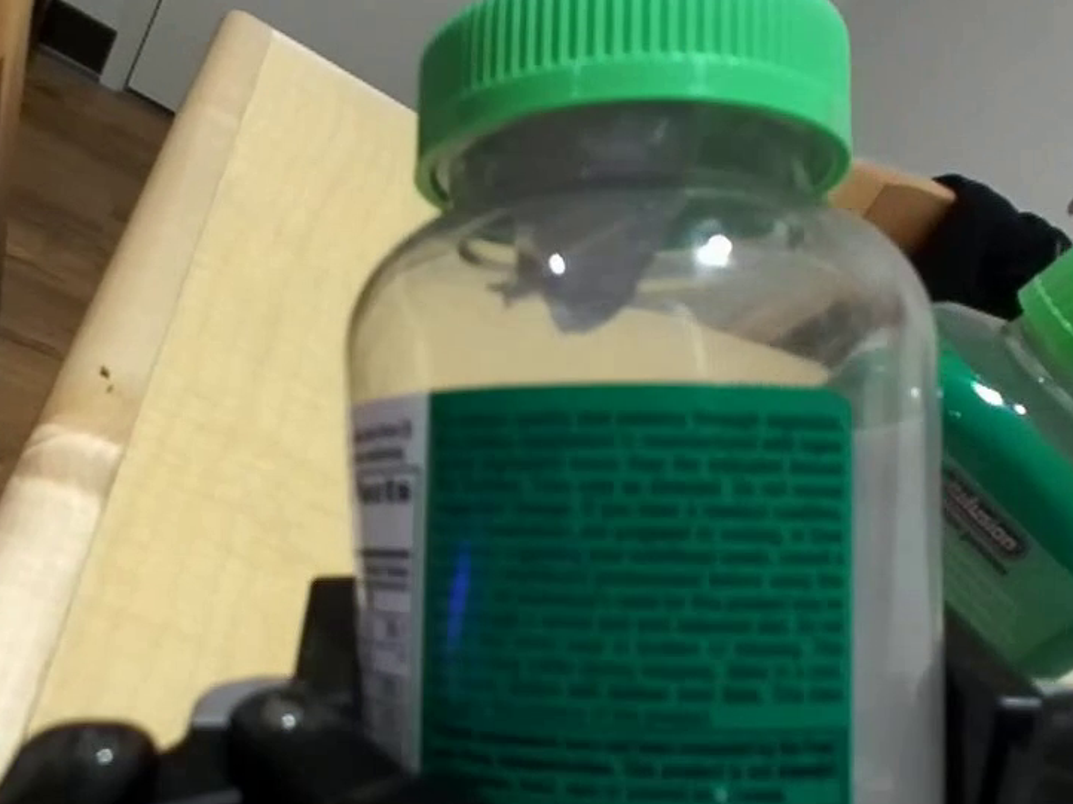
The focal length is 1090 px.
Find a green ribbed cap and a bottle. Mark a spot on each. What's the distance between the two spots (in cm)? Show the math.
Green ribbed cap: at (581, 39), depth: about 12.5 cm
Bottle: at (647, 428), depth: about 11.3 cm
Offset across the image: about 4.6 cm
Depth offset = 12.5 - 11.3 = 1.2 cm
Straight-line distance = sqrt(offset across the image^2 + depth offset^2) = sqrt(4.6^2 + 1.2^2) = 4.8 cm
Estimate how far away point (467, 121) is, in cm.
13.4
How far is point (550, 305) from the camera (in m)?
0.120
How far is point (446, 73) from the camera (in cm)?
13.7
